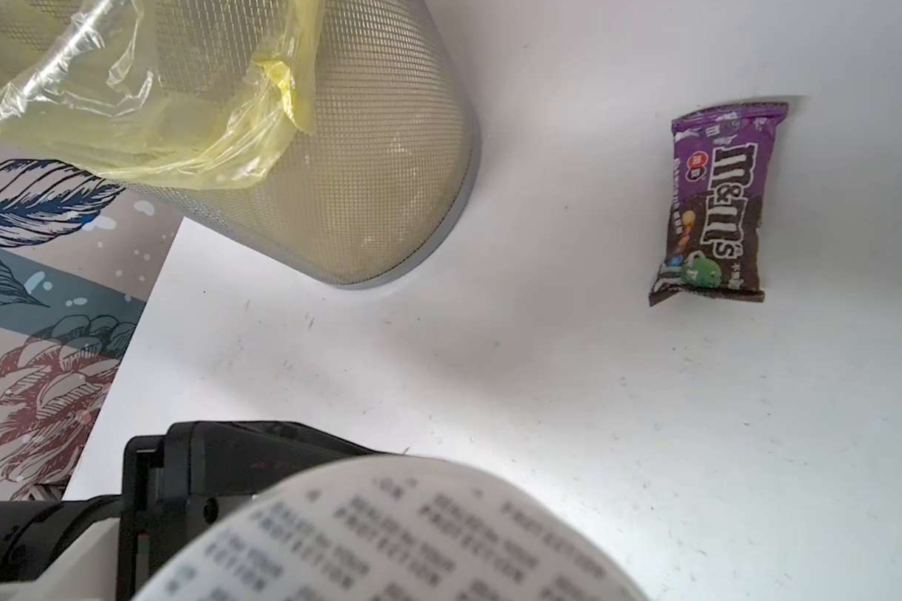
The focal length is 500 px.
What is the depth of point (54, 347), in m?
0.649
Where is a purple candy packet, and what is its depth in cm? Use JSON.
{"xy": [714, 204], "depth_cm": 29.6}
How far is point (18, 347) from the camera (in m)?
0.617
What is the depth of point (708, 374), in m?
0.299
